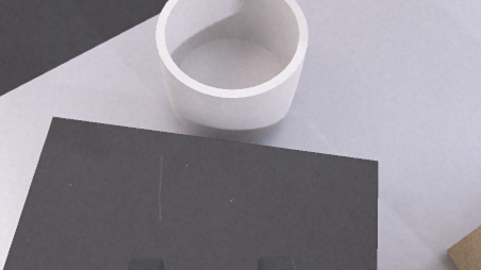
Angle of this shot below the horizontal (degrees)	65
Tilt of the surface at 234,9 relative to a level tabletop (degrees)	89
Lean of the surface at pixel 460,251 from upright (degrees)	0
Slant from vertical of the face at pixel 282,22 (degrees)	1
